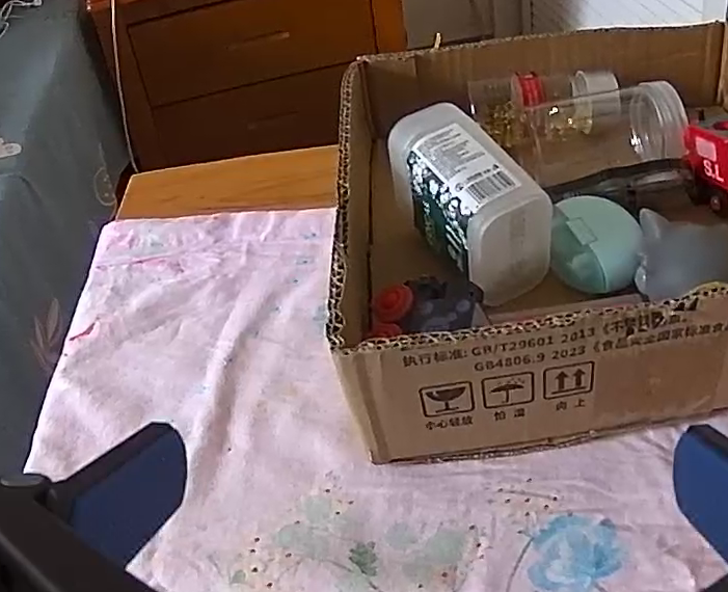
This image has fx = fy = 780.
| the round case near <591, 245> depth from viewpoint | 14.0 inches |
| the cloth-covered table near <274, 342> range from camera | 15.8 inches |
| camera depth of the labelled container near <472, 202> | 13.0 inches |
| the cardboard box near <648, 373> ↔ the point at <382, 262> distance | 6.3 inches |
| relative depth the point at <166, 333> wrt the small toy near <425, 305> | 3.3 inches |
